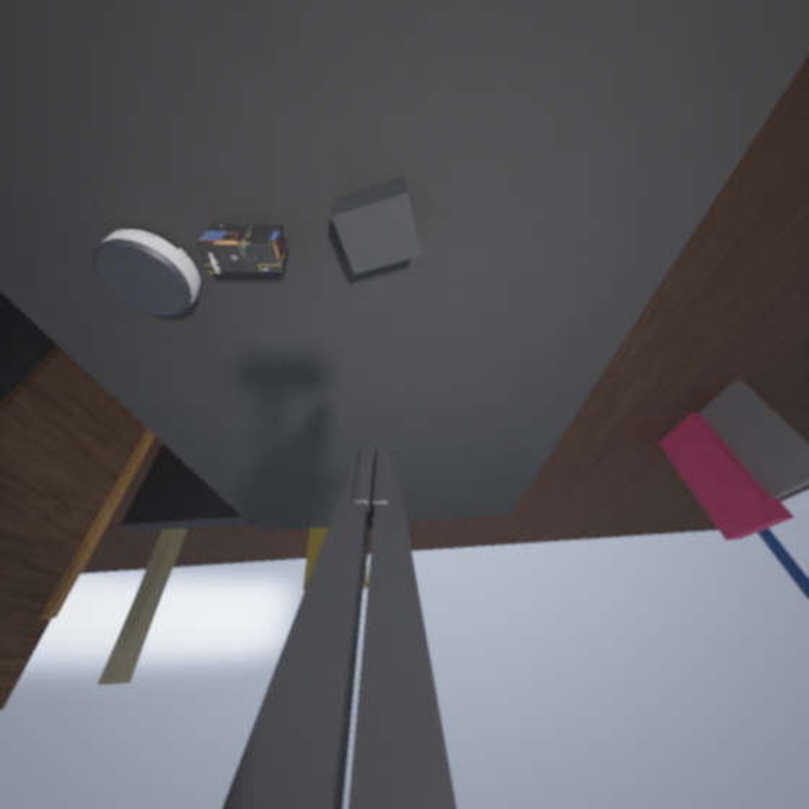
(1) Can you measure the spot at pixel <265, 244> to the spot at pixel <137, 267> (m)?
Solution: 0.14 metres
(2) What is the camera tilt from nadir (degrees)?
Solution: 50°
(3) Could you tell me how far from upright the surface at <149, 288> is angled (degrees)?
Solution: 90°
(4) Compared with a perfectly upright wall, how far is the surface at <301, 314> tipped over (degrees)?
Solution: 90°
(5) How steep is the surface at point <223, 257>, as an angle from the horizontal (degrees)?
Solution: 0°
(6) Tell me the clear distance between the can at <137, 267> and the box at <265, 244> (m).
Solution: 0.04 metres
